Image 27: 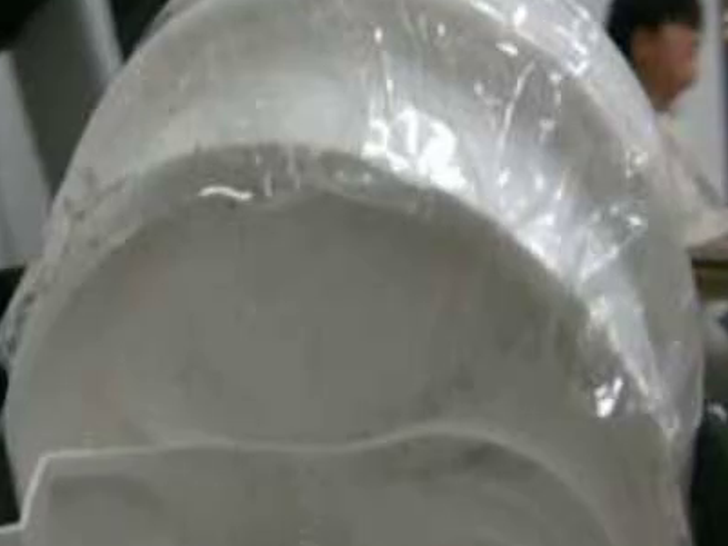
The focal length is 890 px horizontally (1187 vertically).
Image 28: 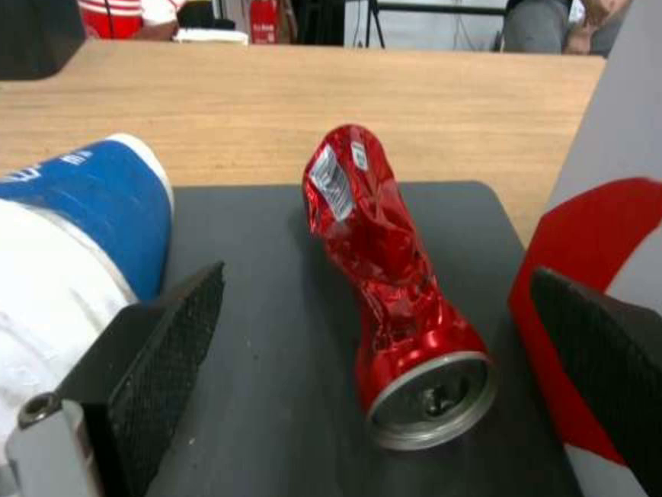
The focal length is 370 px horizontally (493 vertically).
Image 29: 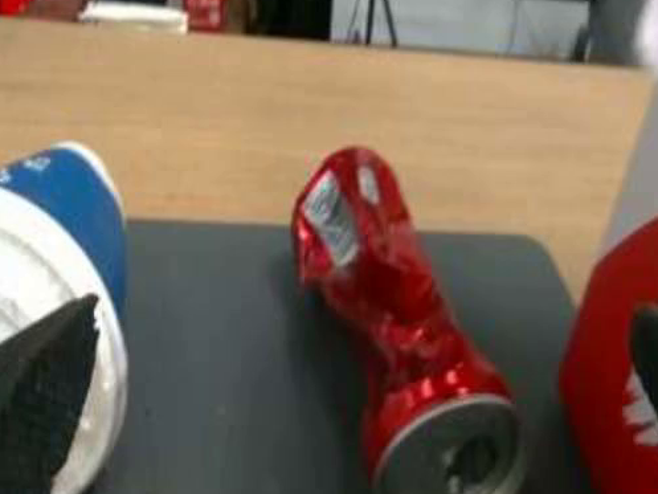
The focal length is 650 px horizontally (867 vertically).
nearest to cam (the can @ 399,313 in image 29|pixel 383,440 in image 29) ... pixel 383,440 in image 29
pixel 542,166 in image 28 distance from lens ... 321 millimeters
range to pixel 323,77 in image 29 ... 517 millimeters
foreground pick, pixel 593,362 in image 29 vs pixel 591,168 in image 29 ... pixel 593,362 in image 29
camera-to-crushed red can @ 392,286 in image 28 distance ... 157 millimeters
